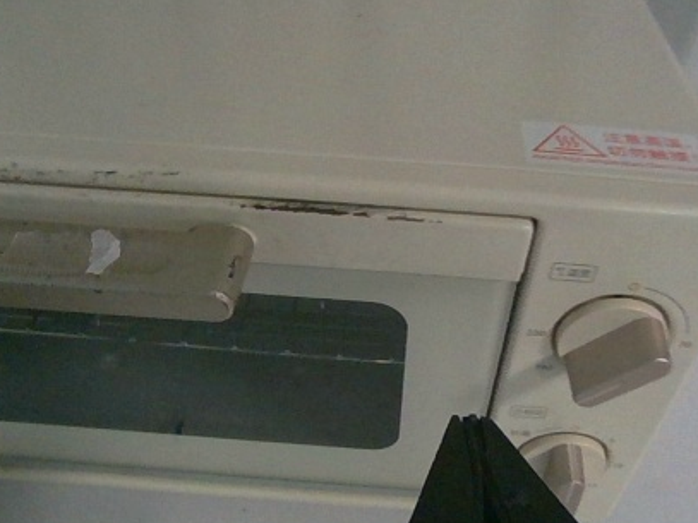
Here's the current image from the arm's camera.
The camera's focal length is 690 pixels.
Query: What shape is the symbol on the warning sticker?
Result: The symbol is a triangle.
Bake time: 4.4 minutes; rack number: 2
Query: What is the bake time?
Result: The bake time is 4.4 minutes.
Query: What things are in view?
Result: Toaster oven, door handle, window, knobs, warning sticker, black gripper tip
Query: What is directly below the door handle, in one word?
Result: Window
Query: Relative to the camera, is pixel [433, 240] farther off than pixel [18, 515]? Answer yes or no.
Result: No
